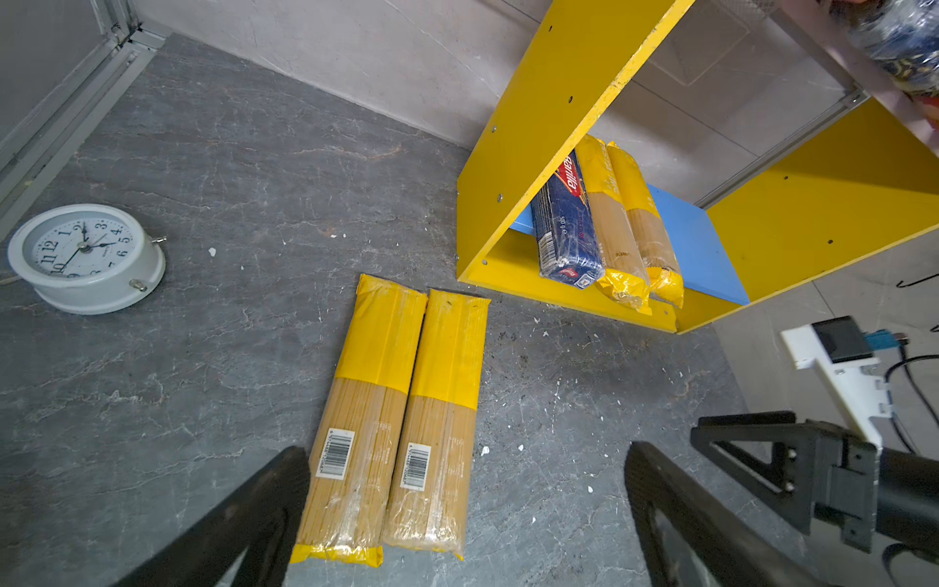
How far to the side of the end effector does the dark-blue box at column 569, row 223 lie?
right: 115 mm
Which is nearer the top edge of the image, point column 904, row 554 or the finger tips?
the finger tips
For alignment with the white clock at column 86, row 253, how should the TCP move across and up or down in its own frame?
left: 331 mm, down: 23 mm
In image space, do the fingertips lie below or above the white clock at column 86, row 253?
below
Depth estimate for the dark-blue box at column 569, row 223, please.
363 mm
